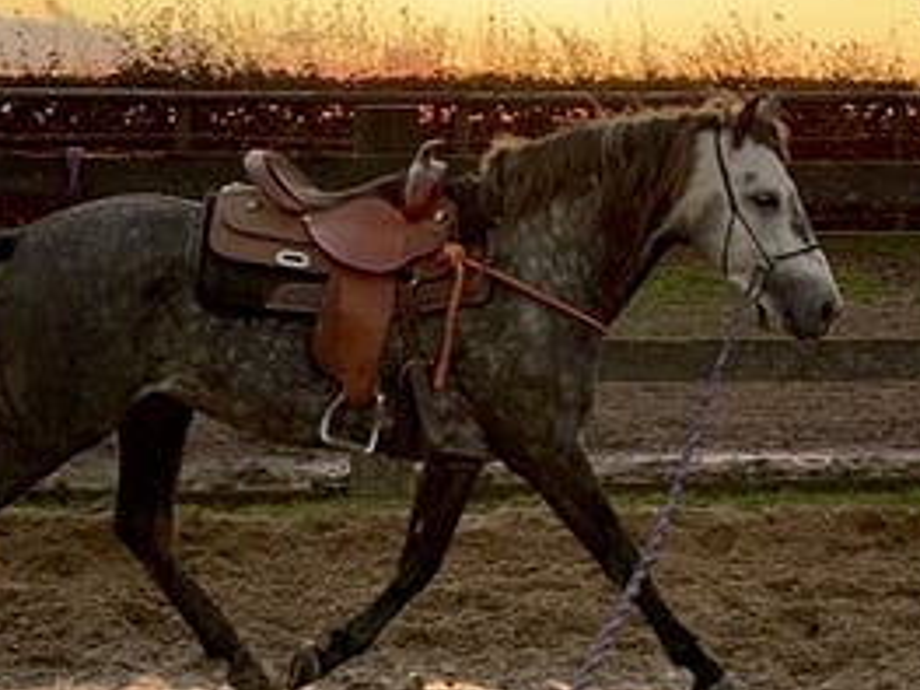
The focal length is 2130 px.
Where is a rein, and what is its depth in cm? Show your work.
Location: (564, 306)
Opposite edges: (442, 316), (816, 243)
Span in pixels = √((816 − 442)² + (316 − 243)²) = 381 px
Physical span ≈ 73.9 cm
Distance = focal length × physical span ÷ span in pixels = 2130 × 73.9 ÷ 381 = 413.1 cm
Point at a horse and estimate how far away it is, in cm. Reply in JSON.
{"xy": [260, 369], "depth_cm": 414.7}
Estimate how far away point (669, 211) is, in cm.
422.2
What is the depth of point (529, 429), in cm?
414.5
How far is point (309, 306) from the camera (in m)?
4.115
